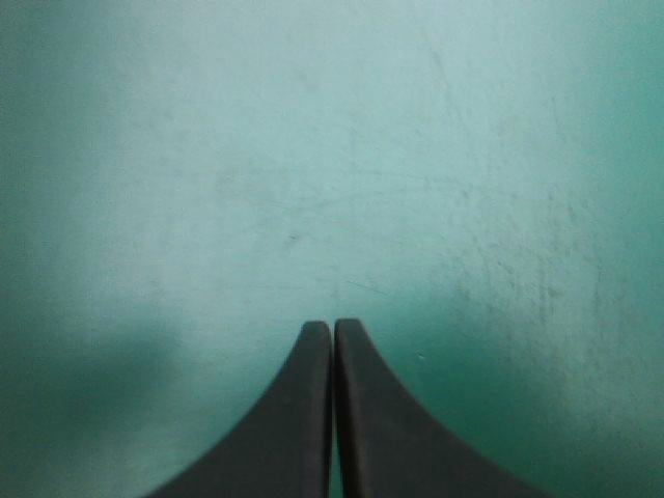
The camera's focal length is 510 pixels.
Measured from the camera, the farther of the spot at x=153, y=462 and the spot at x=487, y=26 is the spot at x=487, y=26.
The estimated depth of the spot at x=561, y=220 from the camera is 34.1 centimetres.
The Euclidean distance from the spot at x=487, y=26 to the spot at x=443, y=136 measures 9.2 centimetres.
The spot at x=443, y=136 sits 30.3 centimetres from the camera.
